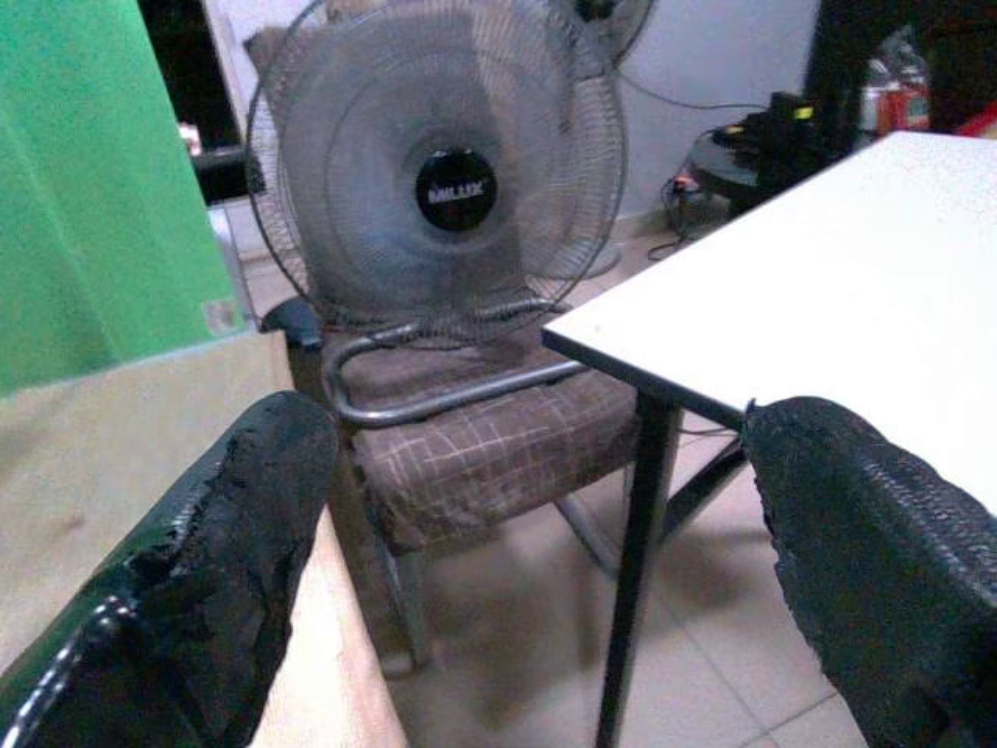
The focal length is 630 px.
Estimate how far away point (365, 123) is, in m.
0.71
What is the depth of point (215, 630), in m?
0.06
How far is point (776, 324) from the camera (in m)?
0.44
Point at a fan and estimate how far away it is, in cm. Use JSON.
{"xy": [433, 141], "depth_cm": 73.4}
